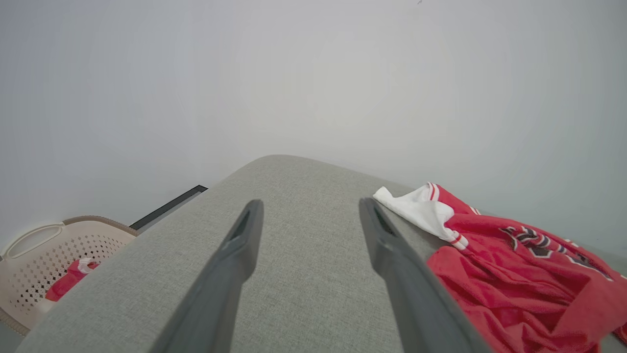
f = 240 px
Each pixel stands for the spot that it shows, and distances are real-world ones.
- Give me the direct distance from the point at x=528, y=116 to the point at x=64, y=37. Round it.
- 39 in.
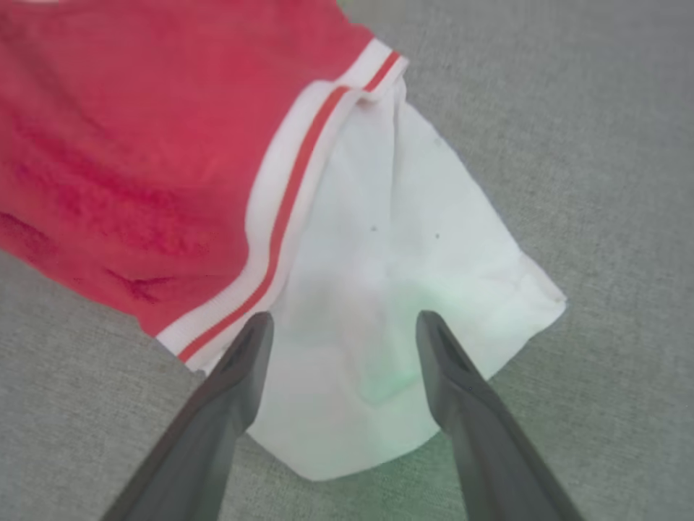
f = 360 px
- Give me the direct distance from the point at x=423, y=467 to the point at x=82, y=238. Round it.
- 5 in.
